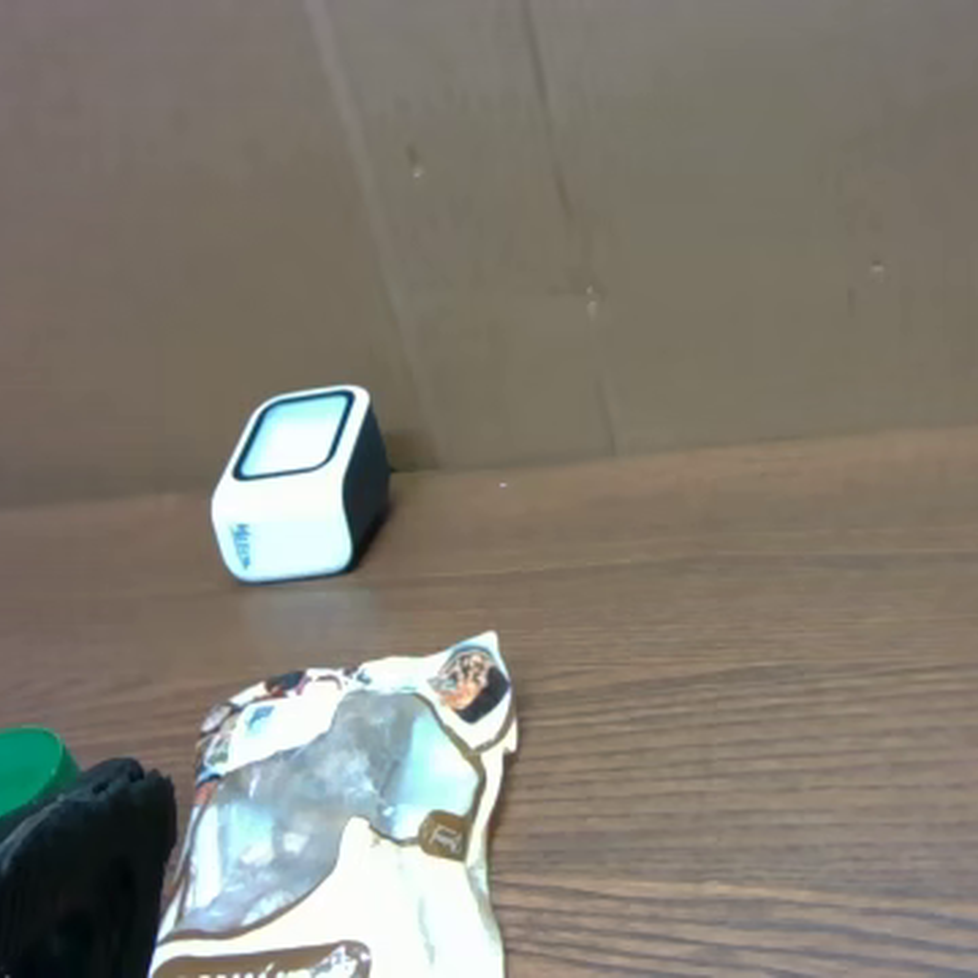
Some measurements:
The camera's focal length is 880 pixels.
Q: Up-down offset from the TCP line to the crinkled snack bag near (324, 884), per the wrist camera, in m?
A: Down: 0.177 meters
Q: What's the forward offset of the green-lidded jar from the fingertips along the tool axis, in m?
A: 0.154 meters
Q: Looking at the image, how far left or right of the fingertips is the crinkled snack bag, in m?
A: Left: 0.103 meters
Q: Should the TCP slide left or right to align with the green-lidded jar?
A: Left
